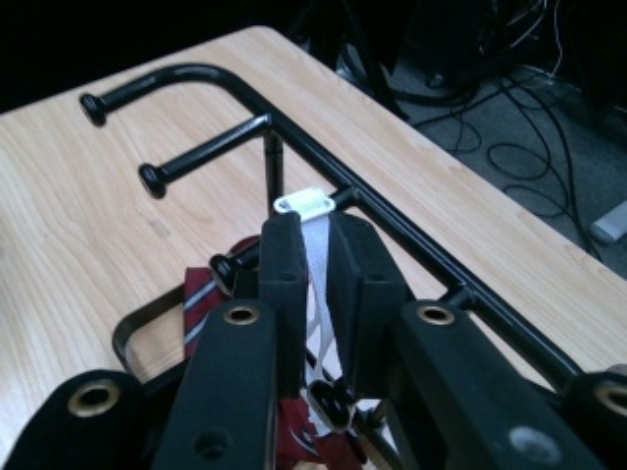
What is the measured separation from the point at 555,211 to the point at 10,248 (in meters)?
1.376

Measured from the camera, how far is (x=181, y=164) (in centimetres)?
13.8

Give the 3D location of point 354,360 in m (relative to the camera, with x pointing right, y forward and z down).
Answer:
(0.008, 0.081, 0.023)

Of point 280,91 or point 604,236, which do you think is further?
point 604,236

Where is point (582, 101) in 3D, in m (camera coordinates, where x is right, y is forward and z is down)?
(0.992, 1.656, -0.495)

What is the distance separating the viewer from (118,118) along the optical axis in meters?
0.429

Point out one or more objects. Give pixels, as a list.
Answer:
- white strap (315,256)

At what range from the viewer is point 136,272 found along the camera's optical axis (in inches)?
12.76

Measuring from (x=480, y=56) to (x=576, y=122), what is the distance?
0.415 m

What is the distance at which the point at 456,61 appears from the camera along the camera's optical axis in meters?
1.474

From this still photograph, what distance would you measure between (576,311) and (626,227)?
1.118 metres

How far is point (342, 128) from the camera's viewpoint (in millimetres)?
447

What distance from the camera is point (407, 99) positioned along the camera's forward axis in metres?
1.571

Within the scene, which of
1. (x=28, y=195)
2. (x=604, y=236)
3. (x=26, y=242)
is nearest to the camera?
(x=26, y=242)

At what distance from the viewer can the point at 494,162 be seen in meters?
1.419

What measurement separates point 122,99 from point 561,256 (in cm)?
35.6

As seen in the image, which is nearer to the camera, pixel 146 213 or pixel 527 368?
pixel 527 368

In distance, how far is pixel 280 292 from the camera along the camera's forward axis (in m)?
0.076
